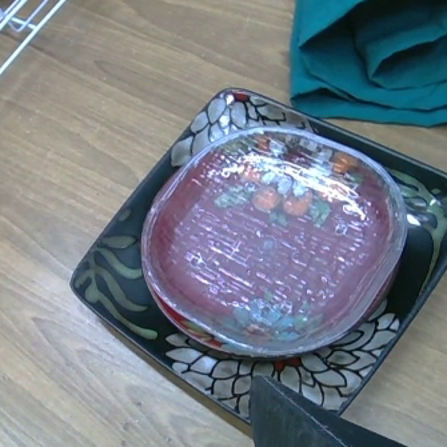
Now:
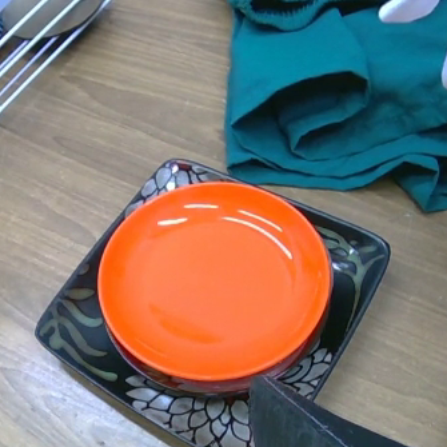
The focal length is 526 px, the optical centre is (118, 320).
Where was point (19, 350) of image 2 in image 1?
[54, 300]
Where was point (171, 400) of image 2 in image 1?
[214, 363]
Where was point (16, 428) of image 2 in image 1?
[50, 383]
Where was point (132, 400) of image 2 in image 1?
[172, 362]
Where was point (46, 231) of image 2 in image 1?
[84, 169]
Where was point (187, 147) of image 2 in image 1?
[245, 73]
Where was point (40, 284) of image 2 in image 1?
[77, 229]
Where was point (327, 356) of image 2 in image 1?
[394, 323]
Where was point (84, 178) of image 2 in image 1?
[128, 109]
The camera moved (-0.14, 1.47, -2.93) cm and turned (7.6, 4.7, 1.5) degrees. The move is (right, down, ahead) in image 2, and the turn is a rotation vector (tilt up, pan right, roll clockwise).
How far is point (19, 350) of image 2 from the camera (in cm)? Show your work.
Same point in image 1: (54, 300)
Lens distortion: small
Corrected for the turn = (54, 300) rotated by (-7.6, -4.7, -1.5) degrees = (10, 372)
Parallax in y = 372 - 350 = 22 px
Pixels from centre = 372 - 320 = 52 px
Depth = (focal length * move down - pixels from centre * move ahead) / parallax = (526 * 1.47 - 52 * (-2.93)) / 22 = (773.22 - (-152.36)) / 22 = 925.58 / 22 = 42.1 cm
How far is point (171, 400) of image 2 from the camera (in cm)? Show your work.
Same point in image 1: (214, 363)
Lens distortion: small
Corrected for the turn = (214, 363) rotated by (-7.6, -4.7, -1.5) degrees = (173, 432)
Parallax in y = 432 - 400 = 32 px
Pixels from centre = 432 - 320 = 112 px
Depth = (focal length * move down - pixels from centre * move ahead) / parallax = (526 * 1.47 - 112 * (-2.93)) / 32 = (773.22 - (-328.16)) / 32 = 1101.38 / 32 = 34.4 cm
